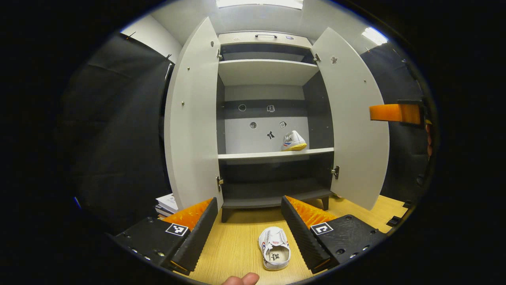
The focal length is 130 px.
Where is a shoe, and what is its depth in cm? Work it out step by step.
Location: (294, 143)
Opposite edges: (283, 141), (304, 139)
Size in the image = √((304 - 283)² + (141 - 139)²) = 21 px
Actual size ≈ 7.3 cm
Depth = focal length · actual size / size in the image = 130 · 7.3 / 21 = 45.2 cm
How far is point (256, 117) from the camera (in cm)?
65.4
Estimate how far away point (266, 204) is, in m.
0.386
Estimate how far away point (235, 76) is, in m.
0.544
